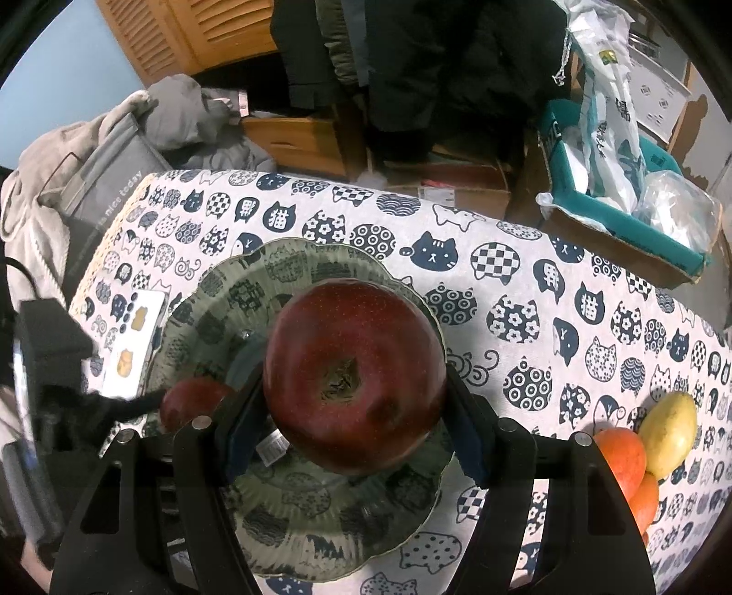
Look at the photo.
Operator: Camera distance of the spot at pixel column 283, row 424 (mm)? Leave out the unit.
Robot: 85
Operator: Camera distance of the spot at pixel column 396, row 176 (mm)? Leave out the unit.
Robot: 633
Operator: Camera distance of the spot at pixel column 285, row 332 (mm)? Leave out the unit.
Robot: 91
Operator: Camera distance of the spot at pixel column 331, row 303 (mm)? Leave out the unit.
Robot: 92
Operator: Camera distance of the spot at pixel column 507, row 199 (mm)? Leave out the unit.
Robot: 493
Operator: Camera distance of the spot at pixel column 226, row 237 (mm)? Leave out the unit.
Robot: 282
